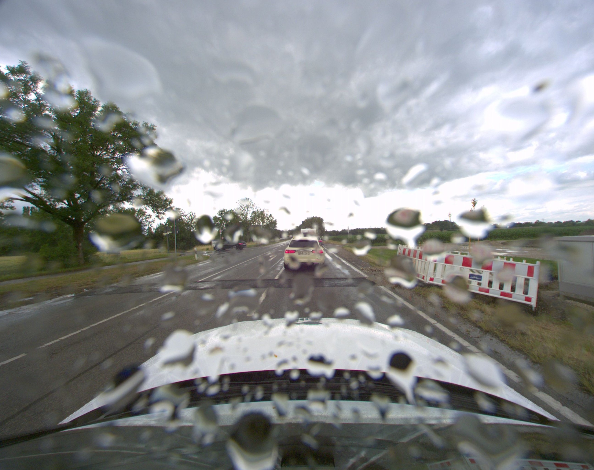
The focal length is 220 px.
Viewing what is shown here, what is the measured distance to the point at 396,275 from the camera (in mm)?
7820

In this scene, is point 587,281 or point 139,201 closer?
point 587,281

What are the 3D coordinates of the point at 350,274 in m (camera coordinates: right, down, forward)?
(1.90, 1.54, 8.51)

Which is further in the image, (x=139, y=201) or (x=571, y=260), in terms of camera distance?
(x=139, y=201)

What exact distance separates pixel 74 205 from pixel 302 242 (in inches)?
661

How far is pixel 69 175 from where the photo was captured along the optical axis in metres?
13.8

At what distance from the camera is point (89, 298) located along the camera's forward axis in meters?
6.32

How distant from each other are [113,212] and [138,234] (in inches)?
1672

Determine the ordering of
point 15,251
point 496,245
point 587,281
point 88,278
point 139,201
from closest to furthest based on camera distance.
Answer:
point 587,281 < point 88,278 < point 139,201 < point 496,245 < point 15,251

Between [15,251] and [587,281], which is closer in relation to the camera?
[587,281]

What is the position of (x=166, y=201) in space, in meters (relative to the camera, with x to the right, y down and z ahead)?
(-12.31, -2.89, 20.25)

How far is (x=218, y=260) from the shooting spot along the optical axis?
52.6ft

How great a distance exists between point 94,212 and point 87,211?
1.69 metres

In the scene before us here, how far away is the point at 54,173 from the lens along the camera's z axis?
43.6 feet

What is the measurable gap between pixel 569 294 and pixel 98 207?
2799 cm

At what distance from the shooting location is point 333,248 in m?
26.1

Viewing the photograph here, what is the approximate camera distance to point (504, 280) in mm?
8439

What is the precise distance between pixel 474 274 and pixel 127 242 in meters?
71.6

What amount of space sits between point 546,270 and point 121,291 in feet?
55.9

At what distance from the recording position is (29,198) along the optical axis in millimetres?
14958

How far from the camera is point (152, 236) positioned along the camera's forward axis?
212ft

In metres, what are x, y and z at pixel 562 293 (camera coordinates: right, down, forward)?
(9.20, 2.09, 7.83)

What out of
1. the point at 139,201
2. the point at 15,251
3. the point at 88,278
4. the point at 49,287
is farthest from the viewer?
the point at 15,251
